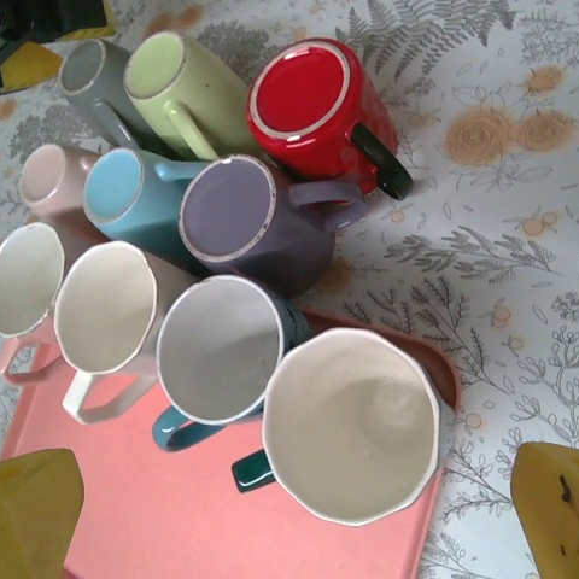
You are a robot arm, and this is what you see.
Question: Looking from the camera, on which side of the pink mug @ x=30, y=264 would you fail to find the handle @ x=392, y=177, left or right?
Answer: left

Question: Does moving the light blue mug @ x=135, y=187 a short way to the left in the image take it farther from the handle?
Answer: yes

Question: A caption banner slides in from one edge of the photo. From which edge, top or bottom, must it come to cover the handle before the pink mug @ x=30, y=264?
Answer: top

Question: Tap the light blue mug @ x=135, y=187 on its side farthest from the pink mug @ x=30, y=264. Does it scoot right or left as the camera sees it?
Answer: left

